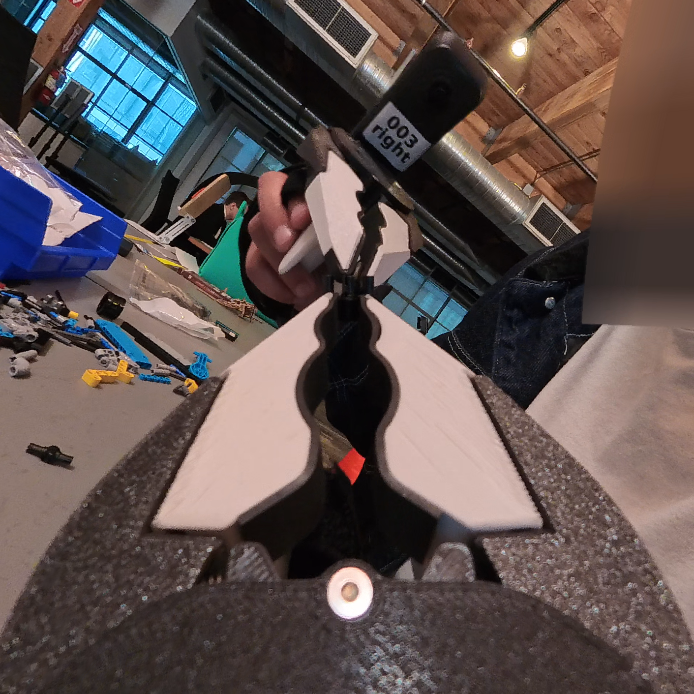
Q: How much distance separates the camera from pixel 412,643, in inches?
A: 1.9 inches.
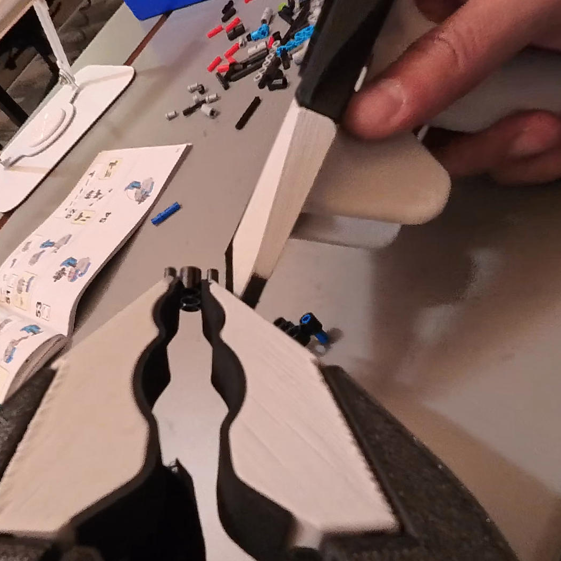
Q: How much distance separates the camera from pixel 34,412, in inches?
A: 2.8 inches.
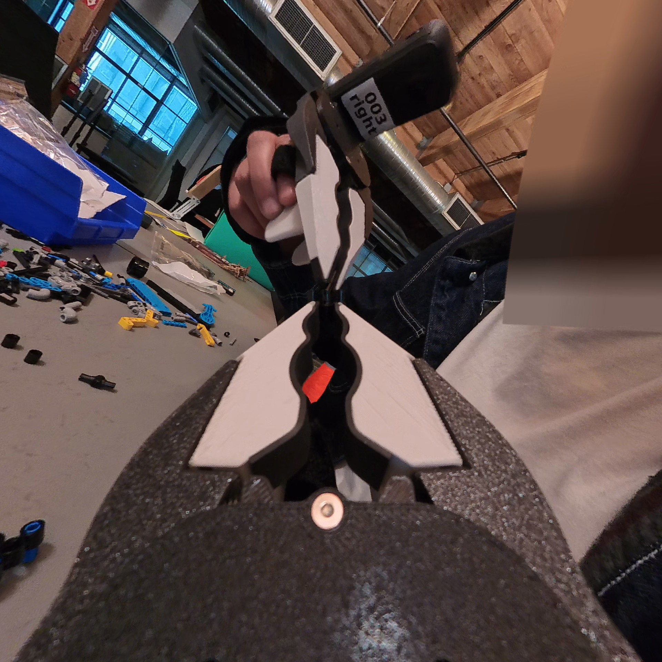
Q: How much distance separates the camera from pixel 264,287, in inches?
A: 56.4 inches.
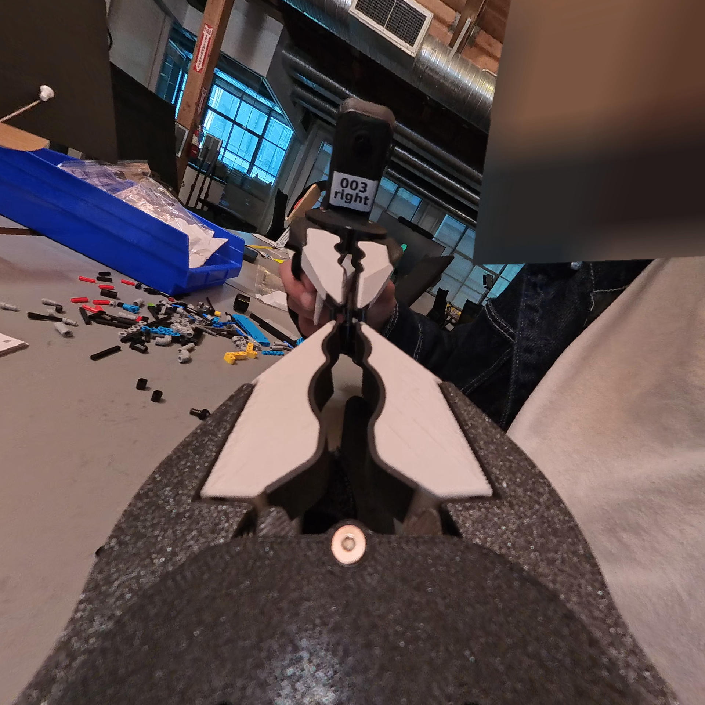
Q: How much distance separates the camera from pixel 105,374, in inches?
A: 10.3 inches.
